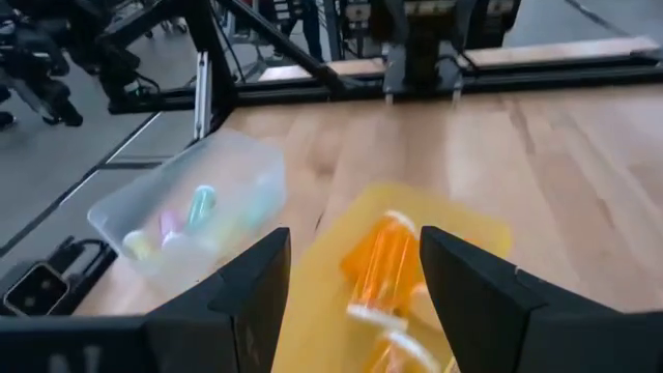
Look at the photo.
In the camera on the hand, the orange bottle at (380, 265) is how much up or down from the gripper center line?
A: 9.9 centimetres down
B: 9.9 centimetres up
A
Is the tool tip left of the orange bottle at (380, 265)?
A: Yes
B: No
A
